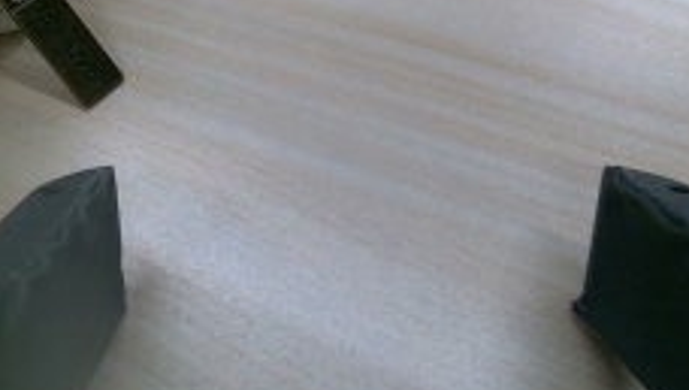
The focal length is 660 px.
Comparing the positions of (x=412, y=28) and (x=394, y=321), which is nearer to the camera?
(x=394, y=321)

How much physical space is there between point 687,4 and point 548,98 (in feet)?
0.14

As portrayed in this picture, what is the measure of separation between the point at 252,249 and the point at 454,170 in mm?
40

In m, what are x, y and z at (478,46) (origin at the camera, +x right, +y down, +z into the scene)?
(0.027, -0.031, 0.136)

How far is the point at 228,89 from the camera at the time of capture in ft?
0.42

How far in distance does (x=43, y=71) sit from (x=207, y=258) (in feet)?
0.18

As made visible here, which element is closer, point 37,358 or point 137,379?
point 37,358

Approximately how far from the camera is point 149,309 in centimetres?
10.8

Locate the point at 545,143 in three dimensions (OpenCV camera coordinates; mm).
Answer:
(38, -10, 126)

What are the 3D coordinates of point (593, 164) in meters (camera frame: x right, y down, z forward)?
(0.046, -0.006, 0.125)

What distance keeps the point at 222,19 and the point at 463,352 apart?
8.1cm

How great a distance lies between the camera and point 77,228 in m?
0.07

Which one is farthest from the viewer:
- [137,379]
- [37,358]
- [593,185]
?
[593,185]

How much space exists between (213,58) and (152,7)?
0.065 feet

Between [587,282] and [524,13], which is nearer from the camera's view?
[587,282]

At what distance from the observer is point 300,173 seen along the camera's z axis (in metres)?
0.12

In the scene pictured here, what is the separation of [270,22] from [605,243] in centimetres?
8.1

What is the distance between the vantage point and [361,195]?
0.392 ft

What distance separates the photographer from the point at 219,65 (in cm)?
13.0

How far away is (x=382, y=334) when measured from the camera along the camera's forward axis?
4.27 inches

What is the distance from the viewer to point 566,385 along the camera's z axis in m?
0.11

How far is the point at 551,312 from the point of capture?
112 mm

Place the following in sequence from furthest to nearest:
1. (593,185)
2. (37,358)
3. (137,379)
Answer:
1. (593,185)
2. (137,379)
3. (37,358)
